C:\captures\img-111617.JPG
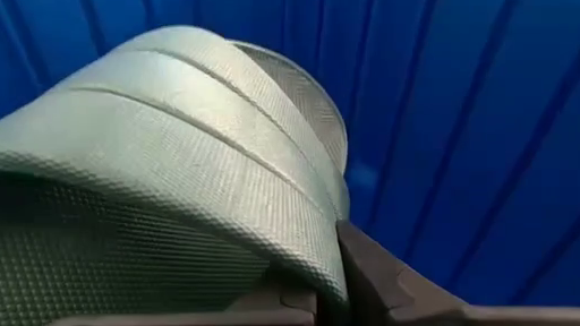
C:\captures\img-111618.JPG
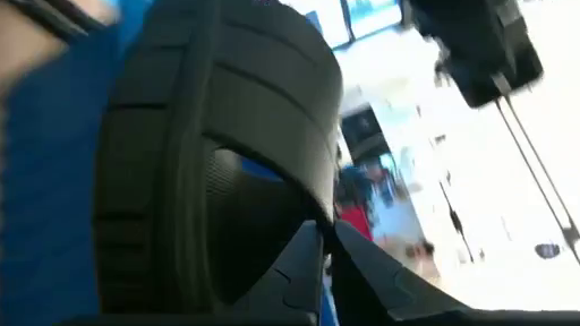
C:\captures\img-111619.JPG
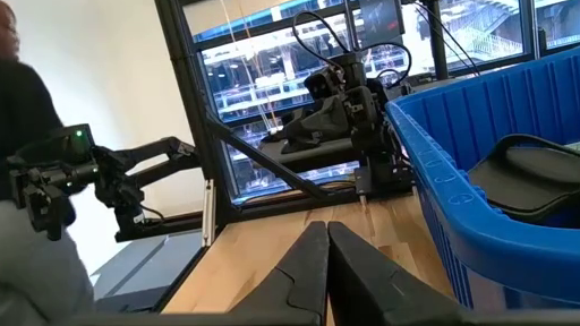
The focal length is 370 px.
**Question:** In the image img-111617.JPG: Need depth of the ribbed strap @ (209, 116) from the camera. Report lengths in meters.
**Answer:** 0.083

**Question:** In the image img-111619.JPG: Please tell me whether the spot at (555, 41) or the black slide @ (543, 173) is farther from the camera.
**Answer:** spot at (555, 41)

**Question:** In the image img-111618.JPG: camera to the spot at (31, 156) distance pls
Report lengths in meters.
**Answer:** 0.342

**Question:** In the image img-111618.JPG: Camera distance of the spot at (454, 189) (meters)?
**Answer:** 3.872

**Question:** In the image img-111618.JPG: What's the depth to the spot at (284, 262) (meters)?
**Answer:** 0.077

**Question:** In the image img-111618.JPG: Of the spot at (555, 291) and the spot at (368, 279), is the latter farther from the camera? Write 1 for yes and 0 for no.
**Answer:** 0

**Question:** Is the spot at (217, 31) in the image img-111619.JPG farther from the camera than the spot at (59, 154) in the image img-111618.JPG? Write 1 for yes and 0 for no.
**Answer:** 1

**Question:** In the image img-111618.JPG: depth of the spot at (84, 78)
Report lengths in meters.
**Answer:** 0.339

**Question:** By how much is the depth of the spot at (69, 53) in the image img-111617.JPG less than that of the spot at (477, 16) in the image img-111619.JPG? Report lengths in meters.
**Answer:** 3.032

